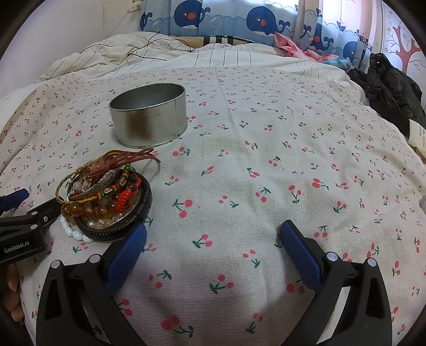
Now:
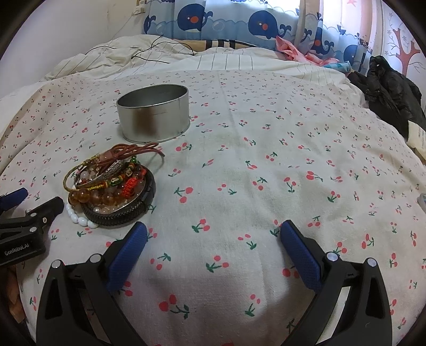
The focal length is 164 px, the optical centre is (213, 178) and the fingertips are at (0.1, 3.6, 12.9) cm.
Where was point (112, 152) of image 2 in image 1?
[105, 160]
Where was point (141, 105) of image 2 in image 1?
[134, 107]
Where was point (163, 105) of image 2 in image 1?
[157, 107]
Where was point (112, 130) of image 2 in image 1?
[105, 134]
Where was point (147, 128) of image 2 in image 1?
[141, 131]
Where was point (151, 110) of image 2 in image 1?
[144, 113]
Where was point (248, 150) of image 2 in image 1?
[250, 155]
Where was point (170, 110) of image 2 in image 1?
[165, 112]
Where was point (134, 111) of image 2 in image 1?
[127, 114]
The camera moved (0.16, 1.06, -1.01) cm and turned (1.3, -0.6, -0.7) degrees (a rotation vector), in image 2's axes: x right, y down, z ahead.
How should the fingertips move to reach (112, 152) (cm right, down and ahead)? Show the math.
Match in image 1: (105, 160)
Lens distortion: large, but it has little effect on this depth
Corrected for the turn = (105, 160) rotated by (-1.3, 0.6, 0.7) degrees = (108, 163)
Parallax in y = 163 - 152 = 11 px
Pixels from centre = 163 - 178 = -15 px
Depth = (focal length * move down - pixels from centre * move ahead) / parallax = (164 * 1.06 - (-15) * (-1.01)) / 11 = (173.84 - 15.15) / 11 = 158.69 / 11 = 14.4 cm
Right of the camera ~ -10.3 cm
Down from the camera ~ -2.7 cm
From the fingertips = (right, down, depth) - fingertips = (-10.3, -2.7, 14.4) - (0.1, 3.6, 12.9) = (-10.4, -6.3, 1.5) cm
Between the fingers? no
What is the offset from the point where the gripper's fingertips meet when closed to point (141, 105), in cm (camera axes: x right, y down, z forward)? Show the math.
Match in image 1: (134, 107)
Lens distortion: too large to triangulate
Depth ~ 22.1 cm
Right of the camera ~ -11.3 cm
Down from the camera ~ -11.5 cm
From the fingertips = (right, down, depth) - fingertips = (-11.3, -11.5, 22.1) - (0.1, 3.6, 12.9) = (-11.4, -15.1, 9.2) cm
Between the fingers? no
